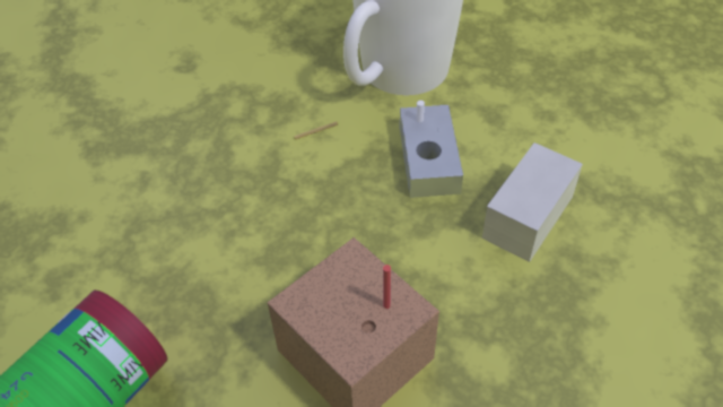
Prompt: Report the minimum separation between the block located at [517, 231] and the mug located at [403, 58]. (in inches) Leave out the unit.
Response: 4.2

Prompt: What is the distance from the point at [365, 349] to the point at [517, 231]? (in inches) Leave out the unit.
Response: 5.5

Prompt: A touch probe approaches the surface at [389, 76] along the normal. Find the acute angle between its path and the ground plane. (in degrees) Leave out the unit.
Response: 6

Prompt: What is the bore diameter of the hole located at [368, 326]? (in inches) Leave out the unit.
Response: 0.3

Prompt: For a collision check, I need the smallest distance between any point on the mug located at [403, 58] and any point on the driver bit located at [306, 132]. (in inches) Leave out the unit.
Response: 1.3

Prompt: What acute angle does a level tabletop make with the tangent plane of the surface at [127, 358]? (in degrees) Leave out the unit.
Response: 55

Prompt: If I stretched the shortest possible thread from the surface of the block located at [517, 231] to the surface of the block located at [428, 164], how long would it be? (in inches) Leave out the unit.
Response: 1.2

